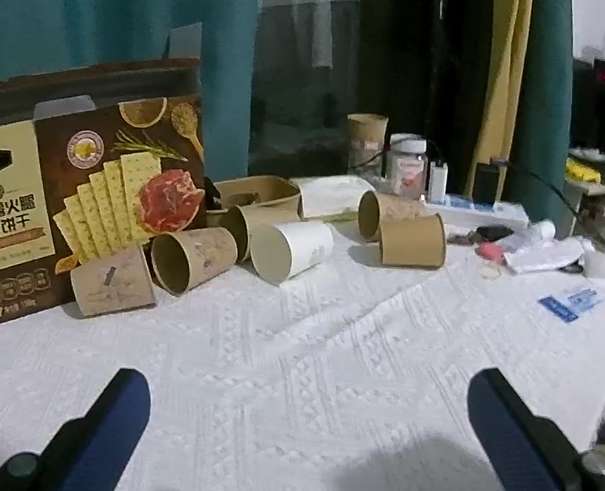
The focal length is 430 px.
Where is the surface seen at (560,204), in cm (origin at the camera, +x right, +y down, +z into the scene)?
(74.6, -12.1, 108.9)

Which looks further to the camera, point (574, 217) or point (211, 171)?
point (574, 217)

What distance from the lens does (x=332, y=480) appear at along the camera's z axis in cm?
27.1

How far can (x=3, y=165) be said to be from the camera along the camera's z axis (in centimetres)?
35.4

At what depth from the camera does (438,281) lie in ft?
1.72

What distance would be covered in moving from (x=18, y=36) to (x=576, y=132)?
1814 mm

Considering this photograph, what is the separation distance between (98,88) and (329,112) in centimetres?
113.6

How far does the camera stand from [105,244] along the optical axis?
461 millimetres

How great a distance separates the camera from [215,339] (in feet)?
1.36

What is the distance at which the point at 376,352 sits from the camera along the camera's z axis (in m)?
0.40

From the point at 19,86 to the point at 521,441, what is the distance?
46.5cm

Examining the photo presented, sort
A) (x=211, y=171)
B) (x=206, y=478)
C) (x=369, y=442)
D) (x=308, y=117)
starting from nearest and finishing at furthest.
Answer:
(x=206, y=478), (x=369, y=442), (x=211, y=171), (x=308, y=117)

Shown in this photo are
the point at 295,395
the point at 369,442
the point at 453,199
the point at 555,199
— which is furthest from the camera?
the point at 555,199

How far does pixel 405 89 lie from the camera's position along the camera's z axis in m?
1.23

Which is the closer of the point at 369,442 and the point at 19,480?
the point at 19,480

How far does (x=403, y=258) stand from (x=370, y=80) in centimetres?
94.0

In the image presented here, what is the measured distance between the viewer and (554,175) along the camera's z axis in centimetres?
104.7

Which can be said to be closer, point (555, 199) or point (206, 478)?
point (206, 478)

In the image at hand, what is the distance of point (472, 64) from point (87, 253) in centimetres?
108.3

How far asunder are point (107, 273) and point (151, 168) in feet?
0.43

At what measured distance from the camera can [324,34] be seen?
1.37m

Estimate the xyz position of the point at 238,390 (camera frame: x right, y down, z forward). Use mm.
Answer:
(-55, 124, 351)

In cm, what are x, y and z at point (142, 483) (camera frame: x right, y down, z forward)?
(-11.3, 16.7, 25.5)
